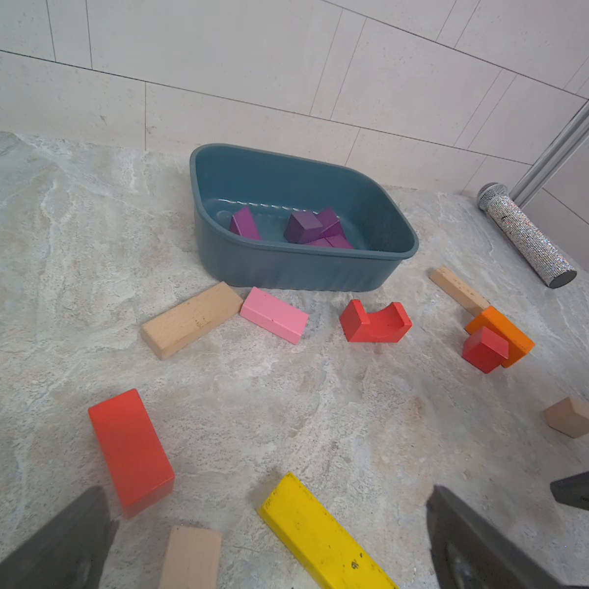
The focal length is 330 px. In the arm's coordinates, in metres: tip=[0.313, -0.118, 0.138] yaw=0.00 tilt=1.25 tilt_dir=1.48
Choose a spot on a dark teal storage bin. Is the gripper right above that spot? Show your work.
Dark teal storage bin: at (285, 270)
Where the gripper would land: (214, 560)
Gap right in the image: about 0.044 m
Gap up in the image: about 0.227 m
Image right, in the arm's axes = (cos(yaw), sin(yaw)) = (cos(0.00), sin(0.00)) = (1.000, 0.000)
Image up, in the arm's axes = (-sin(yaw), cos(yaw)) = (0.000, 1.000)
Move = gap right * image right + gap up * image up = 0.044 * (1.000, 0.000) + 0.227 * (0.000, 1.000) = (0.044, 0.227) m
Target = tip + move = (0.313, -0.118) + (0.044, 0.227) = (0.357, 0.109) m
Distance to move = sqrt(0.044^2 + 0.227^2) = 0.231 m
Lined up (within 0.02 m)? 0.231 >= 0.02, so no
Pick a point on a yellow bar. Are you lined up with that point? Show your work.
Yellow bar: at (321, 540)
Where the gripper would land: (214, 560)
Gap right in the image: about 0.065 m
Gap up in the image: about 0.012 m
Image right, in the arm's axes = (cos(yaw), sin(yaw)) = (cos(0.00), sin(0.00)) = (1.000, 0.000)
Image up, in the arm's axes = (-sin(yaw), cos(yaw)) = (0.000, 1.000)
Move = gap right * image right + gap up * image up = 0.065 * (1.000, 0.000) + 0.012 * (0.000, 1.000) = (0.065, 0.012) m
Target = tip + move = (0.313, -0.118) + (0.065, 0.012) = (0.378, -0.106) m
Distance to move = sqrt(0.065^2 + 0.012^2) = 0.066 m
Lined up (within 0.02 m)? 0.066 >= 0.02, so no
